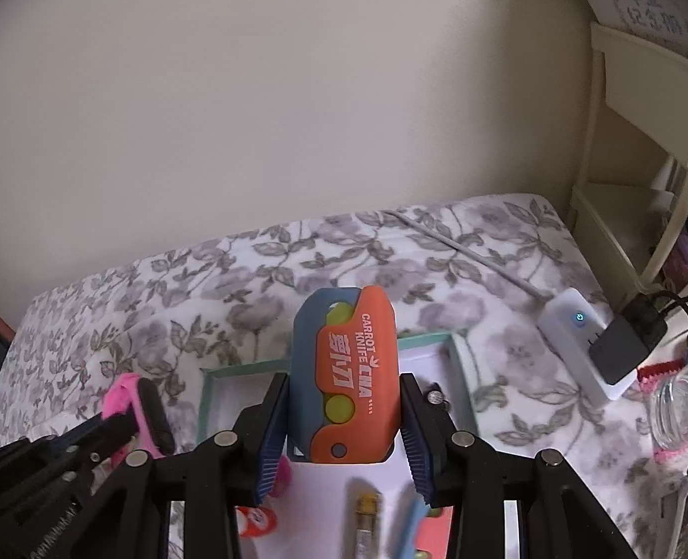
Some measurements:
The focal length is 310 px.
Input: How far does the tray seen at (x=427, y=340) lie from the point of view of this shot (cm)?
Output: I'd estimate 25.4 cm.
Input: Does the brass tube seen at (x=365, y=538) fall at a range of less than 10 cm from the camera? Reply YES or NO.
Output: NO
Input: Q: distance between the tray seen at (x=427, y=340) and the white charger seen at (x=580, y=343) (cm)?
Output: They're about 14.4 cm apart.
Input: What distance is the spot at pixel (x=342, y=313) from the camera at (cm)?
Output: About 11.6 cm.
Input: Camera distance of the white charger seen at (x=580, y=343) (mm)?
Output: Estimated at 209 mm.
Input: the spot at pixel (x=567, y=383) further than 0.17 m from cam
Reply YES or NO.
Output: YES
